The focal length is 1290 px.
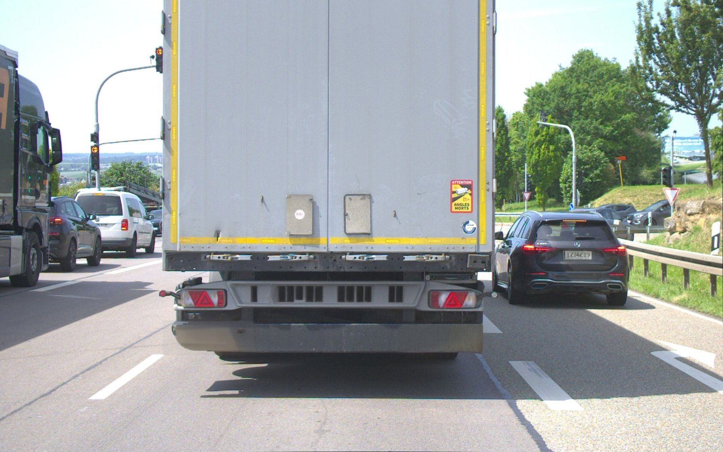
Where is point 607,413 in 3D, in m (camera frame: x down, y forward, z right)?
(1.41, 9.56, 1.84)

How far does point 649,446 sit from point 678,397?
7.45 ft

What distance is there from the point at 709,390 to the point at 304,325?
137 inches

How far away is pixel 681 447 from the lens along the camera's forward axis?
830cm

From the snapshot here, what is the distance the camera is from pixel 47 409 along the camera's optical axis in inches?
376

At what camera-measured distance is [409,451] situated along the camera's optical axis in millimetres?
7996

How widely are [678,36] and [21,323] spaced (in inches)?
931

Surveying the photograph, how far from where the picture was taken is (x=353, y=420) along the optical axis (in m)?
9.19

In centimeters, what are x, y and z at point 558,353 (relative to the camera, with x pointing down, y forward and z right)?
(138, 1356, 209)

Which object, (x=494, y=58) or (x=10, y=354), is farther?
(x=10, y=354)

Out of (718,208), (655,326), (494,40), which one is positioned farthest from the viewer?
(718,208)

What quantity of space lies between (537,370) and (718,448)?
3.85m

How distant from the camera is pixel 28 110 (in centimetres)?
2232

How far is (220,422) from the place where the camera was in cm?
922

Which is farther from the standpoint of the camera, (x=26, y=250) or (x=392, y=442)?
(x=26, y=250)

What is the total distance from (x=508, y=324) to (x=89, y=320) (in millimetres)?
5382

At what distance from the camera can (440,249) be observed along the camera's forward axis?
31.6 ft

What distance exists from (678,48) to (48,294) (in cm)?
2068

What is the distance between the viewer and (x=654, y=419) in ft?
30.7

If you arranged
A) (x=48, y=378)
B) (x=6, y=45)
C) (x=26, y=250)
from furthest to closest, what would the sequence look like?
1. (x=26, y=250)
2. (x=6, y=45)
3. (x=48, y=378)

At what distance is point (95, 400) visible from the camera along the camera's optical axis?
9.90 m

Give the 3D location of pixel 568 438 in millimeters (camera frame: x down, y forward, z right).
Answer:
(1425, 8531, 1387)

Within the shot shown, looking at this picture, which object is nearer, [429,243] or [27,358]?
[429,243]
